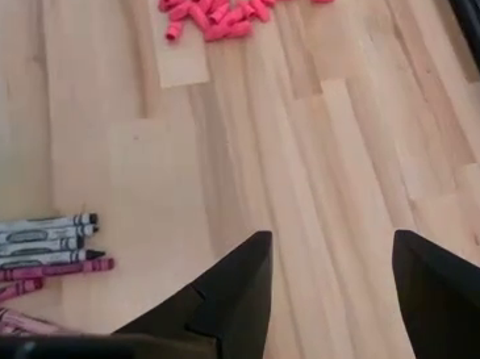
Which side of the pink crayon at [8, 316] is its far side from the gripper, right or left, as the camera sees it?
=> left
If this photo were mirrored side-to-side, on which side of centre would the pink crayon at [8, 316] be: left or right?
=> right
